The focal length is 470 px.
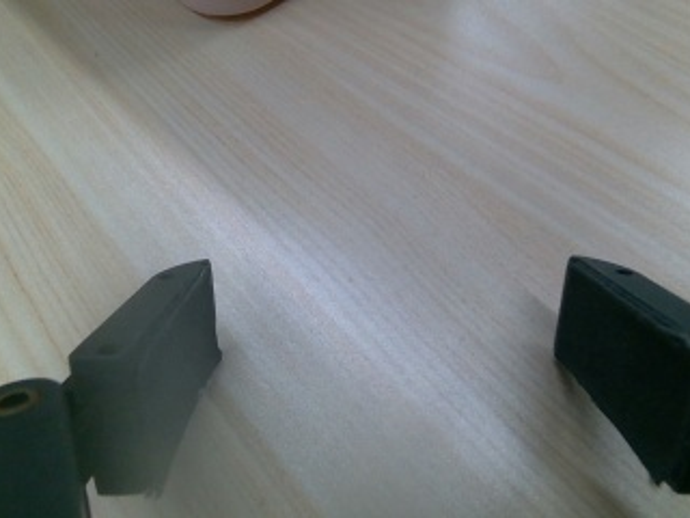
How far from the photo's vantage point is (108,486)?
6.3 cm

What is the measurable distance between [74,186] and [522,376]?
125mm

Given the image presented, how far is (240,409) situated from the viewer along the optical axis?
0.326 feet

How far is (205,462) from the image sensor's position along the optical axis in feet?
0.309

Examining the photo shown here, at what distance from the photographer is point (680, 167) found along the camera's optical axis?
0.419ft

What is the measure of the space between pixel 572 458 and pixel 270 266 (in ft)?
0.254

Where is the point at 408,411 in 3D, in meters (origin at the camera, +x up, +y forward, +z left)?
(-0.032, 0.098, -0.013)

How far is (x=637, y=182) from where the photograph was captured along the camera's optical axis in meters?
0.126

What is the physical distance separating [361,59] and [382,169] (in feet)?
0.150

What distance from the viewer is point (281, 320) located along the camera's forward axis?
0.109 m

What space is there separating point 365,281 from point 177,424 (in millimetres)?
54

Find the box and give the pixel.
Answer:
(231, 7)

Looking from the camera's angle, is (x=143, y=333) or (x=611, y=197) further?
(x=611, y=197)

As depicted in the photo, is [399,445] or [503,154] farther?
[503,154]

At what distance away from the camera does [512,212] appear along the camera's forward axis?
0.122 meters

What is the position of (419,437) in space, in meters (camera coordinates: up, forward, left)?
(-0.036, 0.096, -0.015)

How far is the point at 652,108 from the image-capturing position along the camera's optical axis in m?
0.138

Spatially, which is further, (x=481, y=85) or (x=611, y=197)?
(x=481, y=85)
